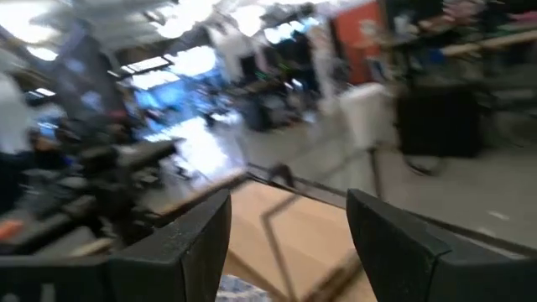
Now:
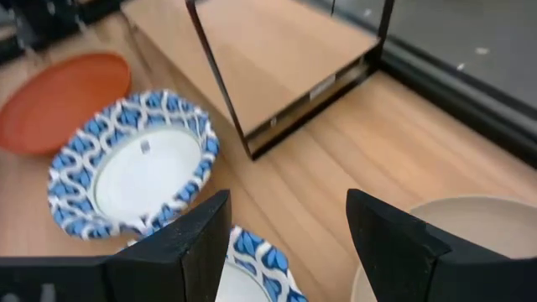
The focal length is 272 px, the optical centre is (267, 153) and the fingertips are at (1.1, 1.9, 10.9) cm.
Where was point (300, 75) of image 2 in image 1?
[328, 251]
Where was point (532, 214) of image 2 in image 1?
out of view
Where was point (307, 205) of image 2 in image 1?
out of view
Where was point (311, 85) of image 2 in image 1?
[341, 260]
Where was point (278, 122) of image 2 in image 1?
[321, 291]
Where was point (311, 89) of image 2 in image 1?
[342, 261]
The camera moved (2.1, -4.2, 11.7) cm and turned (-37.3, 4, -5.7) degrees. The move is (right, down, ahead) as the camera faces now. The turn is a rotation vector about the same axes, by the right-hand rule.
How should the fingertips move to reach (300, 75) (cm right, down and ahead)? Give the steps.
Same point in image 1: (328, 251)
Lens distortion: small
Corrected for the turn = (328, 251) rotated by (37.3, -4, 5.7) degrees = (306, 72)
Parallax in x = 306 − 300 = 6 px, too small to triangulate
Depth ≈ 30.4 cm
Right of the camera = (x − centre x) × depth / focal length = (300 − 267) × 30.4 / 272 = 3.7 cm
Down from the camera = (y − centre y) × depth / focal length = (75 − 153) × 30.4 / 272 = -8.7 cm
Offset = (right, down, depth) − fingertips = (3.7, -8.7, 30.4) − (1.1, 1.9, 10.9) = (2.6, -10.6, 19.5) cm
Would closing now pinch that exact spot? no
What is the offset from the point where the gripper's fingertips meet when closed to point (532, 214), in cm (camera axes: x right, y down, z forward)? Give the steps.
Same point in image 1: out of view, so can't triangulate
Depth ≈ 22.4 cm
Right of the camera ≈ 22.1 cm
Down from the camera ≈ 5.1 cm
Offset = (right, down, depth) − fingertips = (22.1, 5.1, 22.4) − (1.1, 1.9, 10.9) = (21.0, 3.2, 11.5) cm
Would closing now pinch that exact spot? no
